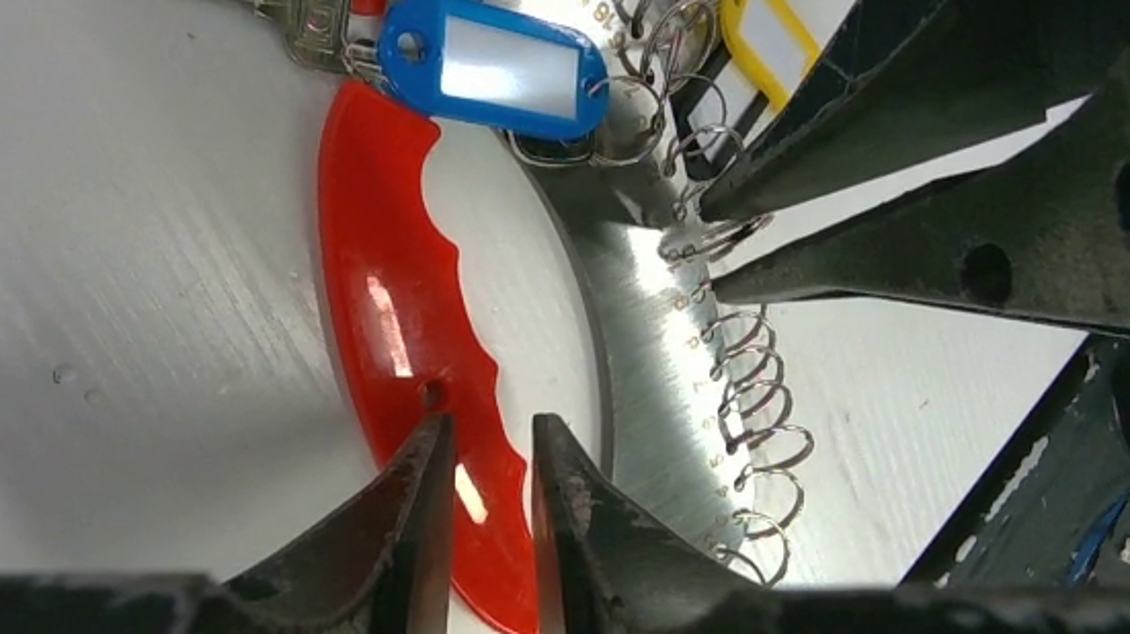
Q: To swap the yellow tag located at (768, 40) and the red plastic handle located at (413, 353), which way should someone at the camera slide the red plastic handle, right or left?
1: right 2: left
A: 1
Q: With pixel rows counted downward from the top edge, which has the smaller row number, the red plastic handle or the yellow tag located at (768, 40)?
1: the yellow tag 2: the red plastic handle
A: 1
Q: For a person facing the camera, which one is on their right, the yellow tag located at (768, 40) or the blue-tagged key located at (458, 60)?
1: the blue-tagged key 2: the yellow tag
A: 1
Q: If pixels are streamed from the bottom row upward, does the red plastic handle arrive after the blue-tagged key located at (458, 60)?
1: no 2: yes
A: 1
